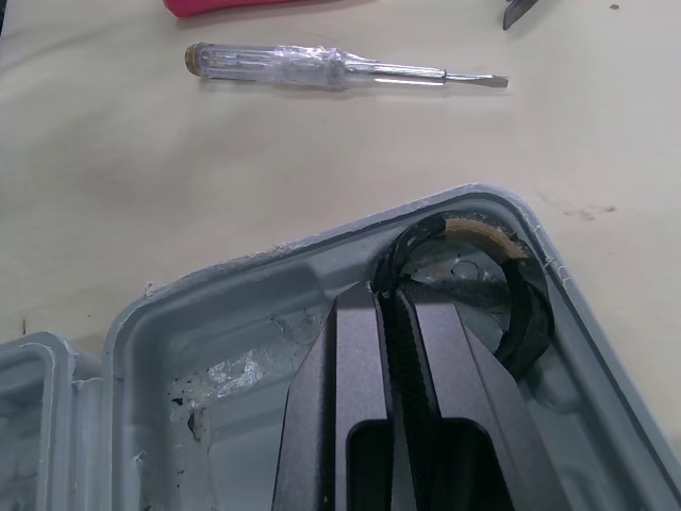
If you stretched a string from point (414, 253) straight to the tape roll near (529, 314), how long would it be? [mm] Digits only.
32
Point (428, 389) closer than the tape roll near (529, 314)?
yes
What's the range from the camera to point (353, 345)? [mm] Digits only.
69
